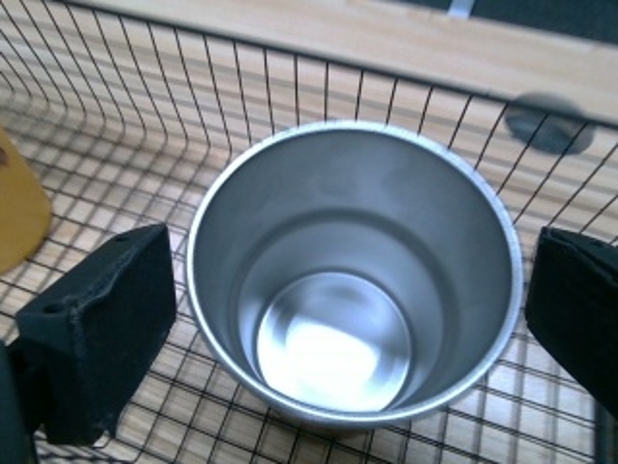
Of the spot at (541, 420) and the spot at (350, 57), the shallower in depth is the spot at (541, 420).
The distance from the camera to the spot at (551, 157) is 222 millimetres.
The spot at (215, 410) appears at a camera distance of 161 millimetres.
Seen from the camera, the spot at (68, 101) lies at a depth of 251 millimetres.
Taking depth into account, the spot at (551, 157) and the spot at (215, 410) are 207 millimetres apart.
From the spot at (286, 126) to the spot at (99, 176) it is 103 millimetres.
